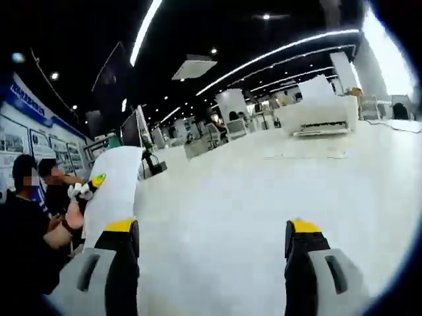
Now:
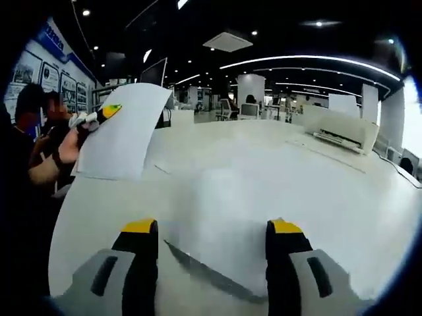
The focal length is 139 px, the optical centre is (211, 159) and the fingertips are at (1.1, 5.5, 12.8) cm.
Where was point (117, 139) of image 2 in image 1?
[108, 205]
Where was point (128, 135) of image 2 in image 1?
[117, 200]
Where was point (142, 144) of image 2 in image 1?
[128, 204]
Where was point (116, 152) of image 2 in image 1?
[110, 214]
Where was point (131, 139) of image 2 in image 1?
[119, 204]
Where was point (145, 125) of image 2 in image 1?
[127, 189]
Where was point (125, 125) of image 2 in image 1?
[112, 190]
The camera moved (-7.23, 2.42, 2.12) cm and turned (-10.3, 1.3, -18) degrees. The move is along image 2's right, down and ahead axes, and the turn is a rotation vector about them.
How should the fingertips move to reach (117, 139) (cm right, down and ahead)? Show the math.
Same point in image 1: (108, 205)
Lens distortion: too large to triangulate
Depth ≈ 23.4 cm
Right of the camera ≈ -19.2 cm
Down from the camera ≈ -4.2 cm
Offset = (right, down, depth) - fingertips = (-19.2, -4.2, 23.4) - (1.1, 5.5, 12.8) = (-20.3, -9.7, 10.6) cm
If I closed now, would that point be between the fingertips? no
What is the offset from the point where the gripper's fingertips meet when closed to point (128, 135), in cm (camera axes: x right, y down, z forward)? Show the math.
Same point in image 1: (117, 200)
Lens distortion: too large to triangulate
Depth ≈ 24.1 cm
Right of the camera ≈ -16.5 cm
Down from the camera ≈ -4.9 cm
Offset = (right, down, depth) - fingertips = (-16.5, -4.9, 24.1) - (1.1, 5.5, 12.8) = (-17.6, -10.4, 11.3) cm
If I closed now, would that point be between the fingertips? no
